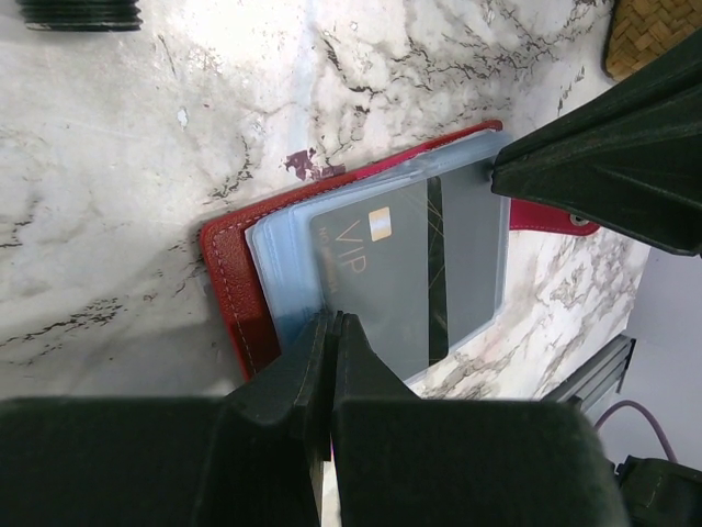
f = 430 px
To be in the horizontal centre of the wrist-camera image, the open red holder @ (228, 280) would need to be nudged to the right.
For the open red holder @ (228, 280) to get to the grey VIP card @ (384, 286), it must be dragged across the image to the right.
